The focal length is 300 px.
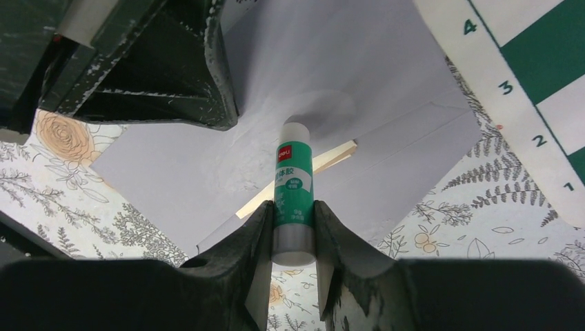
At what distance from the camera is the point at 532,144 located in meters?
0.160

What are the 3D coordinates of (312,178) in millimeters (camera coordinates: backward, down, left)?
(-149, 5, -8)

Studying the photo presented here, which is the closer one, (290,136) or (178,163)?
(290,136)

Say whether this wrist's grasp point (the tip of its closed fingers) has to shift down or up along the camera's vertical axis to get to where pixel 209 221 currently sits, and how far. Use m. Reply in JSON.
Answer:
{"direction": "down", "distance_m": 0.020}

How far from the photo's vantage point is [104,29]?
7.0 cm

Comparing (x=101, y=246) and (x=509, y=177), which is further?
(x=101, y=246)

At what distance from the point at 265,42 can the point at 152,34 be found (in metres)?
0.070

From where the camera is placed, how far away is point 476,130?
162 millimetres

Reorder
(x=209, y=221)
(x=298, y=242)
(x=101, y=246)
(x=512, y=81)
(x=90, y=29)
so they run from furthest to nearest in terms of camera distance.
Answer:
1. (x=101, y=246)
2. (x=209, y=221)
3. (x=512, y=81)
4. (x=298, y=242)
5. (x=90, y=29)

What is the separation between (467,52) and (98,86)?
0.160 m

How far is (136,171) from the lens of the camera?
208 mm

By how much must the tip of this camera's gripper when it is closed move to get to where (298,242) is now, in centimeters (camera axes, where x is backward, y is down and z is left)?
(2.6, 1.2, -0.2)

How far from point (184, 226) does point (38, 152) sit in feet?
0.377

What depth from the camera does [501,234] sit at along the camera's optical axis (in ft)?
0.627

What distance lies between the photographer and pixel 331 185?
0.627ft

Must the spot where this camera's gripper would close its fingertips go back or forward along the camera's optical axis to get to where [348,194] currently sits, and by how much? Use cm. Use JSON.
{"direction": "forward", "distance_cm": 4.3}

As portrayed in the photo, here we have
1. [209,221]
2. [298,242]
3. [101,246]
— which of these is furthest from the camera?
[101,246]

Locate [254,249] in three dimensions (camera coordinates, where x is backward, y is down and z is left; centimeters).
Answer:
(-8.6, 2.3, 1.2)

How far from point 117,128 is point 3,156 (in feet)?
0.340

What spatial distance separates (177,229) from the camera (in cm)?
22.8

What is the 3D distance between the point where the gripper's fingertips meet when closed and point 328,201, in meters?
0.053

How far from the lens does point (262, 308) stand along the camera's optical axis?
99 millimetres

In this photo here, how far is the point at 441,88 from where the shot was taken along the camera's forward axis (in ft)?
0.506

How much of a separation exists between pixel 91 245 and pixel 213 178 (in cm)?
14.2

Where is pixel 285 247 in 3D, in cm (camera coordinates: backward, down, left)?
(-12.2, 3.2, 0.4)

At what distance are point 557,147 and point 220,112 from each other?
18.0cm

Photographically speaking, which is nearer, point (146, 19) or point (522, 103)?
point (146, 19)
